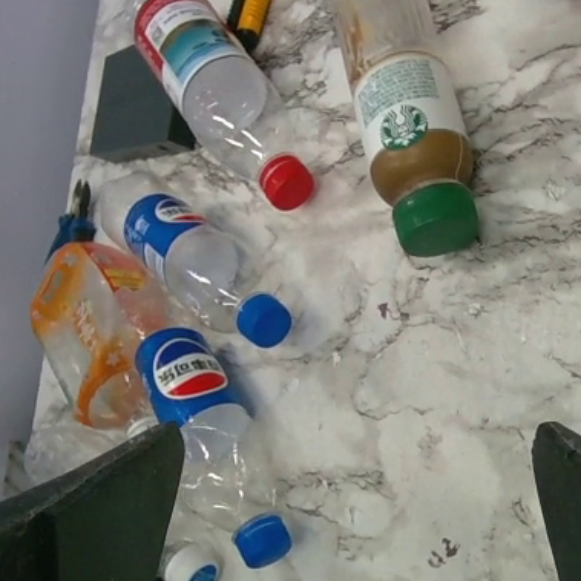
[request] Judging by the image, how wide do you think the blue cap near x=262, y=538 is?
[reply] Just about 3.0 centimeters.
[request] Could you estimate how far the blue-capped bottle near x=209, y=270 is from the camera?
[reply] That's 39.0 centimeters.
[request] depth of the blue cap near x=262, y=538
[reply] Approximately 34.7 centimeters.
